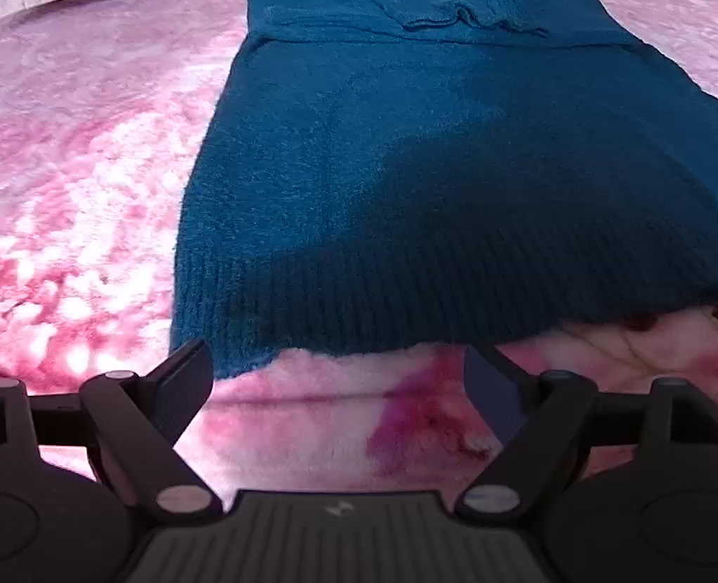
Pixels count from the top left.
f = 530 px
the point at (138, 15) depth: 589 mm
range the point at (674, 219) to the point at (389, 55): 278 mm
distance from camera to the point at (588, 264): 255 mm
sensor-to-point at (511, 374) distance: 115 mm
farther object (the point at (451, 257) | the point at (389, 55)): The point at (389, 55)
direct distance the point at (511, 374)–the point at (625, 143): 290 mm
